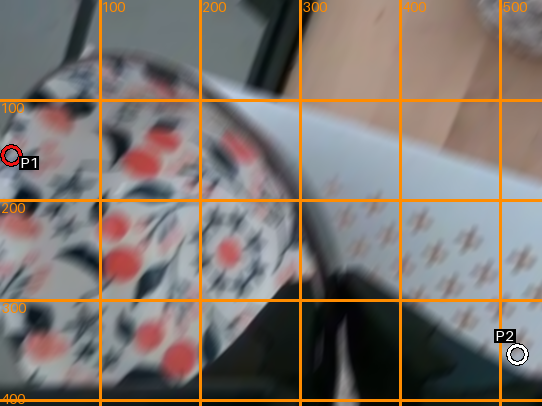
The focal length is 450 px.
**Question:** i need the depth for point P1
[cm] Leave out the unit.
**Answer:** 14.4

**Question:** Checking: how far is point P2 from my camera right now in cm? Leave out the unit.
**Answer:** 12.9

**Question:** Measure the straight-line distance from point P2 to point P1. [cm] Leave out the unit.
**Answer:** 16.9

